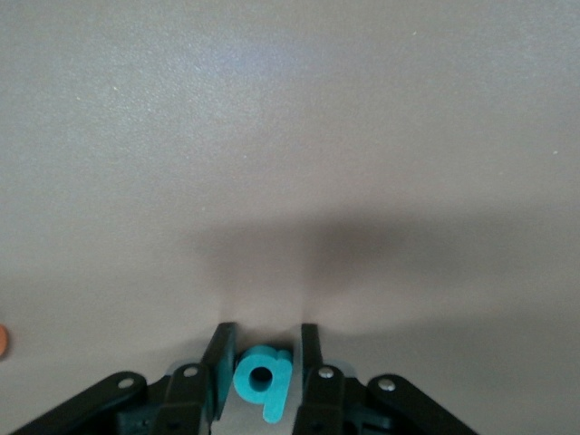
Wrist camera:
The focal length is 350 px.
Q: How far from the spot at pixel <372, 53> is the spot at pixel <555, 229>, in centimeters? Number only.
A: 10.8
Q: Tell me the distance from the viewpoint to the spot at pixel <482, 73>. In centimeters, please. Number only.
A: 14.0
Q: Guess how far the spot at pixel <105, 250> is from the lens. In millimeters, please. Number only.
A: 152
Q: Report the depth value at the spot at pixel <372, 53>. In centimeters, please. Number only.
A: 14.0
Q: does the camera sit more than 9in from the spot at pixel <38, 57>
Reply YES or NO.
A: NO.
